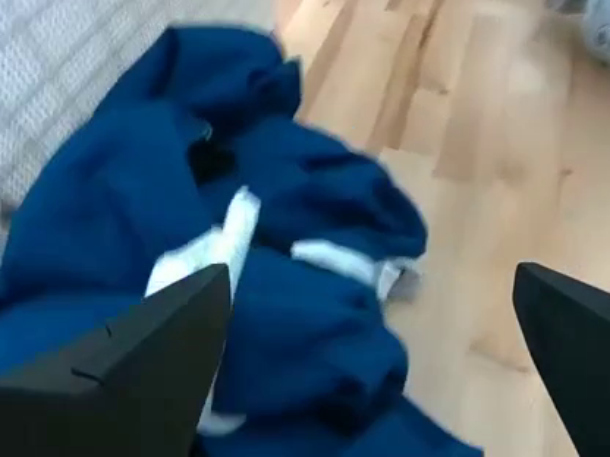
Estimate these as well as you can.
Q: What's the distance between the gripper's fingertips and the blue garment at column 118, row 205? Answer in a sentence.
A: The blue garment at column 118, row 205 is located 0.111 m from the end effector's fingertips.
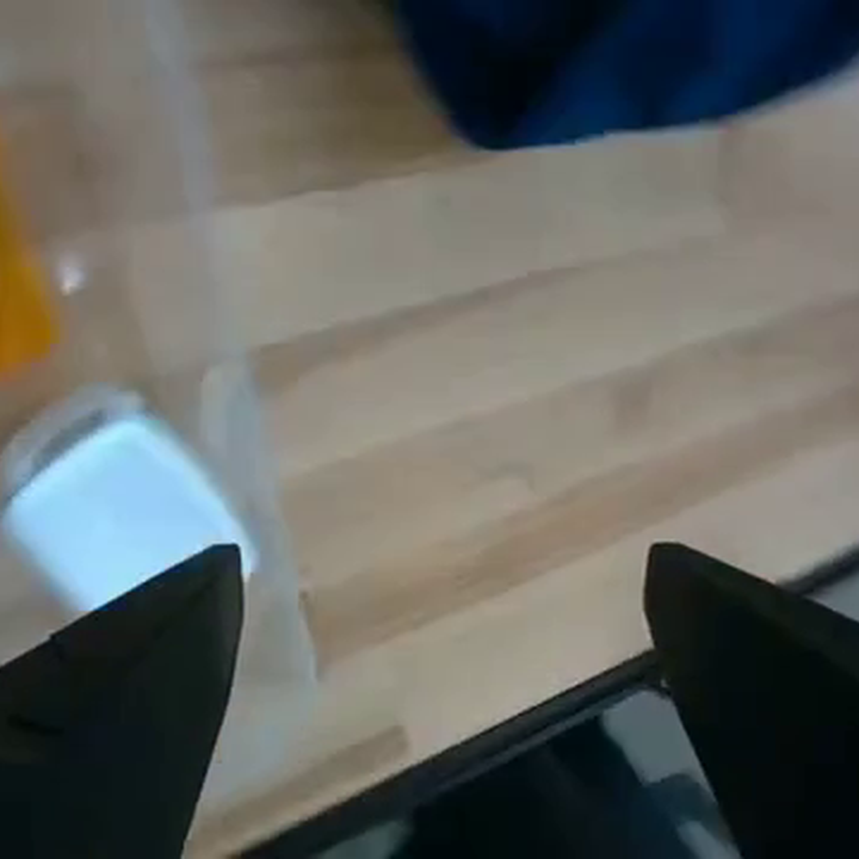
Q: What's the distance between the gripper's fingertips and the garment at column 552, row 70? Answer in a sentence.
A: The garment at column 552, row 70 is located 0.141 m from the end effector's fingertips.
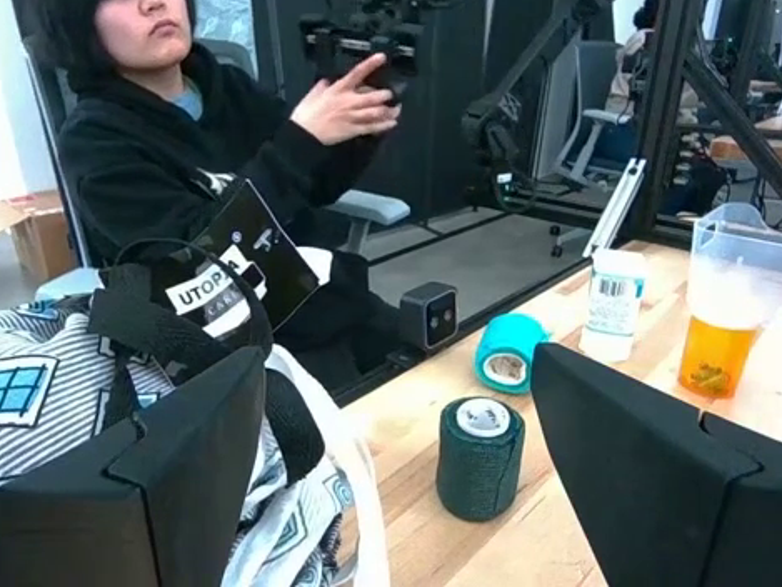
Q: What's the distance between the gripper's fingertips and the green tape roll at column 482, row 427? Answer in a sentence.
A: The green tape roll at column 482, row 427 is located 0.195 m from the end effector's fingertips.
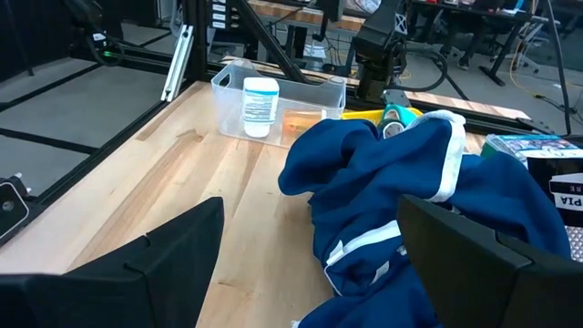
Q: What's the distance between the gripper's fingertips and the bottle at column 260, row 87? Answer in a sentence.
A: The bottle at column 260, row 87 is located 0.335 m from the end effector's fingertips.
